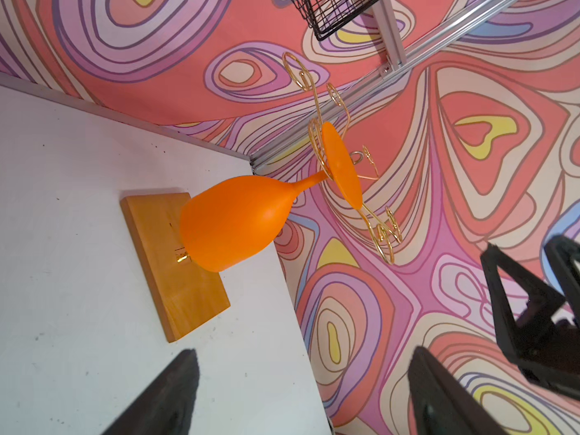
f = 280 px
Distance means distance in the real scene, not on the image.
- Please compute the straight-line distance between point (328, 210) and point (470, 170).
- 330 millimeters
- Hey, which is nearer the camera, point (16, 151) or point (328, 210)?
- point (16, 151)
- From the camera, how far is point (170, 376)?
- 80 millimeters
- Does point (466, 235) appear closer to the camera than point (75, 340) in this picture? Answer yes or no.
- no
- If I'm looking through this camera, how far away is point (458, 61)?
- 580 millimeters
